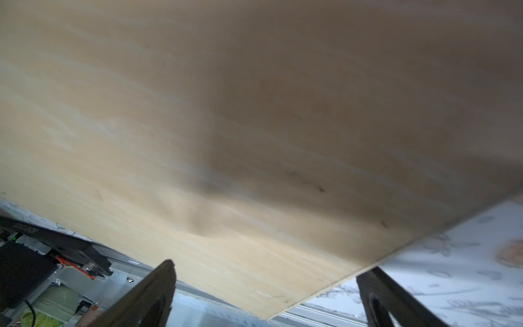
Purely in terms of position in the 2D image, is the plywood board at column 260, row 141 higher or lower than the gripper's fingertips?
Higher.
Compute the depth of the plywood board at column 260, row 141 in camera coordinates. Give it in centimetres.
5.9 centimetres.
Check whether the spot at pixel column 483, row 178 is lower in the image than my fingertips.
No.
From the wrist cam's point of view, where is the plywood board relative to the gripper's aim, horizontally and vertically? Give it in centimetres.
Left: 0.2 centimetres, up: 6.8 centimetres.
